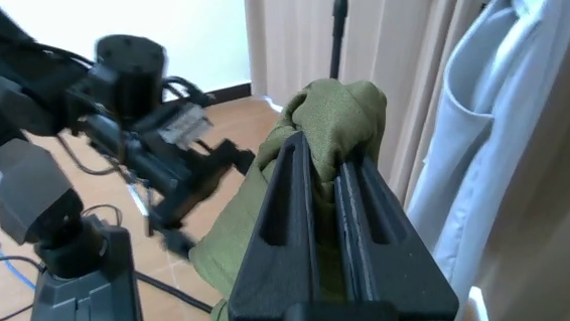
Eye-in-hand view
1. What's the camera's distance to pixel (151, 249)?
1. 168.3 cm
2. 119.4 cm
2
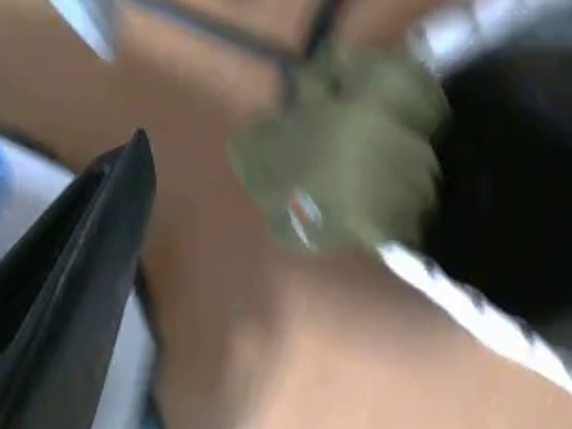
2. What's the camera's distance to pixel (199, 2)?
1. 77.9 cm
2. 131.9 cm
1
